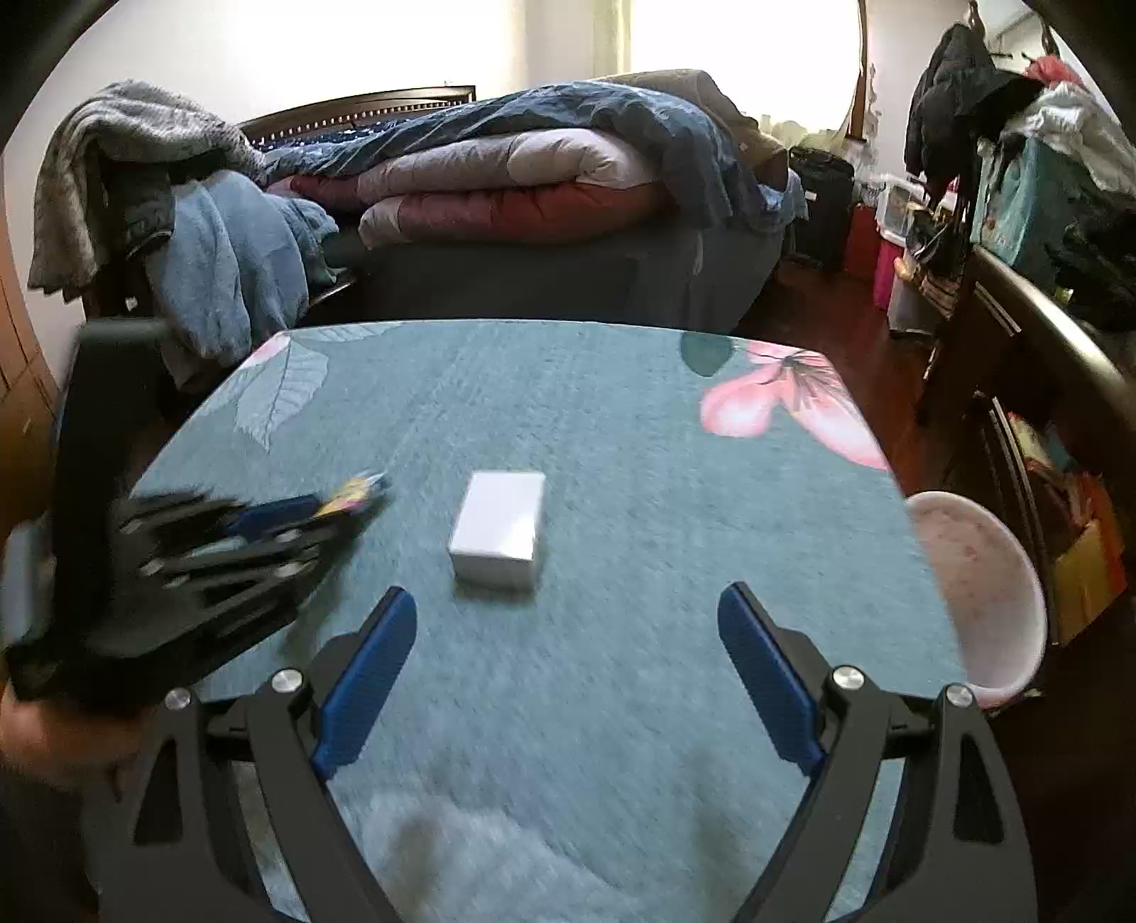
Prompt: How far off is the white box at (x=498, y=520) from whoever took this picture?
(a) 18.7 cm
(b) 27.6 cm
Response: a

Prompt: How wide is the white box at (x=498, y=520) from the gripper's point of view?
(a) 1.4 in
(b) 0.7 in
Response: a

